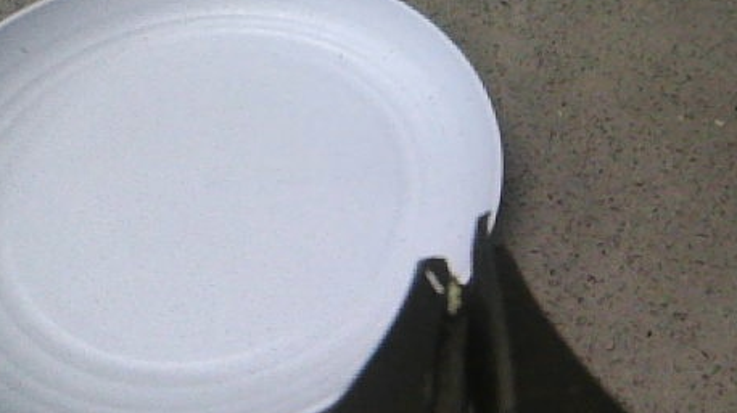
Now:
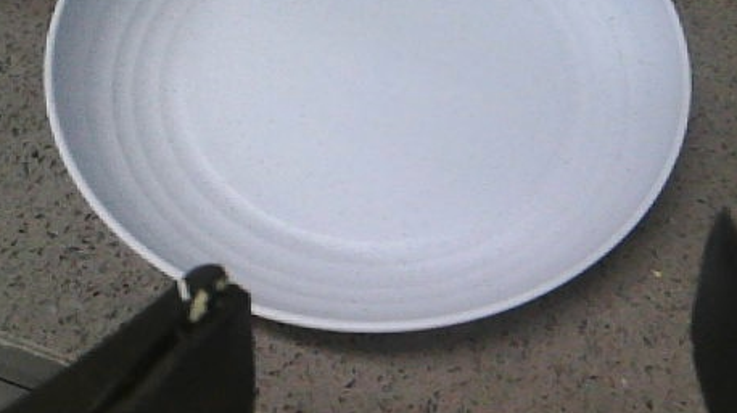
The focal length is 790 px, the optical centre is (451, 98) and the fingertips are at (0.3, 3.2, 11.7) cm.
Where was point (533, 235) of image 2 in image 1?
[377, 318]
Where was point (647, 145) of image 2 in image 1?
[472, 210]
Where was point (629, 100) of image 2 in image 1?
[453, 171]
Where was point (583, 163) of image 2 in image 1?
[418, 238]
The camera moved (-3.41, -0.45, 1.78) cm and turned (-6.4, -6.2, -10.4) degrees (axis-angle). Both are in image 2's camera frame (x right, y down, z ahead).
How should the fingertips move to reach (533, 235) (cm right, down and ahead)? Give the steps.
Match in image 1: (377, 318)
Lens distortion: small
Without the rotation = (377, 318) rotated by (6.4, 6.2, 10.4) degrees = (434, 216)
Disparity in x = 434 − 533 = -99 px
Pixels from centre = 434 − 451 = -17 px
Depth = (focal length × move right − pixels from centre × move ahead) / disparity = (790 × (-3.41) − (-17) × 1.78) / (-99) = (-2693.9 − (-30.26)) / (-99) = -2663.64 / (-99) = 26.9 cm
Right of the camera = (x − centre x) × depth / focal length = (533 − 451) × 26.9 / 790 = 2.8 cm
Down from the camera = (y − centre y) × depth / focal length = (235 − 98) × 26.9 / 790 = 4.7 cm
From the fingertips = (right, down, depth) − fingertips = (2.8, 4.7, 26.9) − (0.3, 3.2, 11.7) = (2.5, 1.5, 15.2) cm
Would closing now pinch that exact spot? no
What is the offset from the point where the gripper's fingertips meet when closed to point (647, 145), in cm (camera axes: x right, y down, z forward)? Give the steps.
Match in image 1: (472, 210)
Lens distortion: small
Without the rotation = (472, 210) rotated by (6.4, 6.2, 10.4) degrees = (544, 132)
Disparity in x = 544 − 647 = -103 px
Pixels from centre = 544 − 451 = 93 px
Depth = (focal length × move right − pixels from centre × move ahead) / disparity = (790 × (-3.41) − 93 × 1.78) / (-103) = (-2693.9 − 165.54) / (-103) = -2859.44 / (-103) = 27.8 cm
Right of the camera = (x − centre x) × depth / focal length = (647 − 451) × 27.8 / 790 = 6.9 cm
Down from the camera = (y − centre y) × depth / focal length = (145 − 98) × 27.8 / 790 = 1.7 cm
From the fingertips = (right, down, depth) − fingertips = (6.9, 1.7, 27.8) − (0.3, 3.2, 11.7) = (6.6, -1.5, 16.1) cm
Would closing now pinch that exact spot? no
